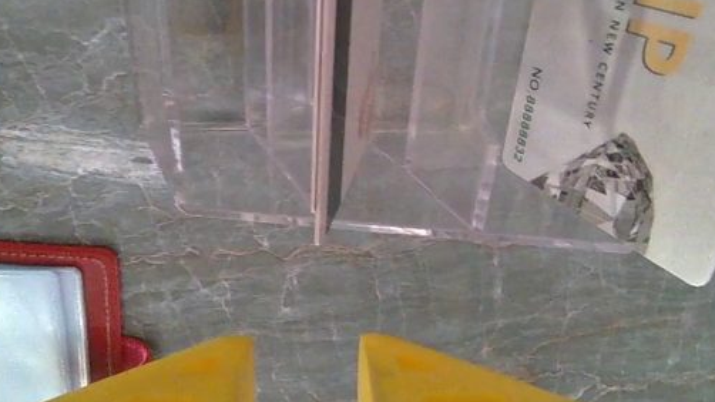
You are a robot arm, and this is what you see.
**Should you shift left or right to be lined up with the diamond-printed credit card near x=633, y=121? Tell me briefly.**
I'd say right.

**For pointing straight at the diamond-printed credit card, is the needed shift up or down in the camera frame? Tell me briefly.**
Move the hand up.

**How far does the hand need to go straight ahead to be even with the diamond-printed credit card? Tell me briefly.**
Close to 1.3 inches.

